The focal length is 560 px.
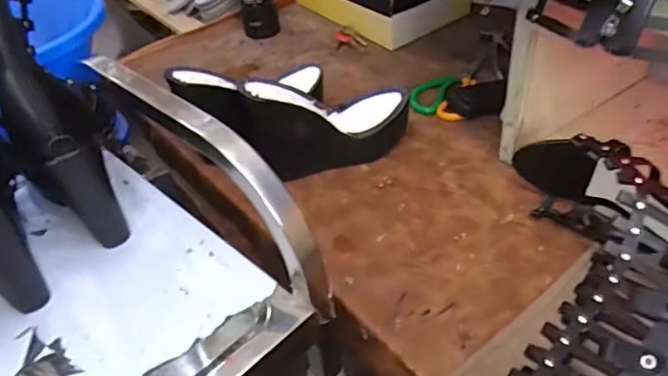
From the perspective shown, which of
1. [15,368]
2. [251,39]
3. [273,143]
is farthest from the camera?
[251,39]

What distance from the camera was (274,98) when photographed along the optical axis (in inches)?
25.89

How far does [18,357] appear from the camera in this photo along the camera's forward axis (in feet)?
1.710

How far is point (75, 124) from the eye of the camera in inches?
20.42

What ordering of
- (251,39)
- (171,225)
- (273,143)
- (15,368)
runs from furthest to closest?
(251,39) > (273,143) > (171,225) > (15,368)

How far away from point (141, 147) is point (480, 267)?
1.886 ft

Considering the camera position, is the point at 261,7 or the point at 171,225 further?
the point at 261,7

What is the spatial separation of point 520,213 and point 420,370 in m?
0.234

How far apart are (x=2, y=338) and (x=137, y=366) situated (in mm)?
147

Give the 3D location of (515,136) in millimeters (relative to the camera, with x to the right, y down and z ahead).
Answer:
(221, -63, 685)

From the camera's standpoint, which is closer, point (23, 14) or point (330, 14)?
point (23, 14)

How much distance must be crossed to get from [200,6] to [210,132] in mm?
697

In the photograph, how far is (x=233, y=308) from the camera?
53.5cm

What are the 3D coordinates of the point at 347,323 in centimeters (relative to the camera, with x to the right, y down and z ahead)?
(1.4, 13.7, 57.1)

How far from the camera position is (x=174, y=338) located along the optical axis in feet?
1.705

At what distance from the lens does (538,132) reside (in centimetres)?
70.2

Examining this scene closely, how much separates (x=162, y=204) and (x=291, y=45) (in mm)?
474

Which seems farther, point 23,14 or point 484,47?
point 484,47

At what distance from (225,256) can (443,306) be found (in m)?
0.228

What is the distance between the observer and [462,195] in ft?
2.233

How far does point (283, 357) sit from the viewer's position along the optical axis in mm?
521

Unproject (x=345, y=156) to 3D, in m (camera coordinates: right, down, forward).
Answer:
(0.014, -0.041, 0.728)

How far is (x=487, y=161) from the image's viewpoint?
72.3 cm
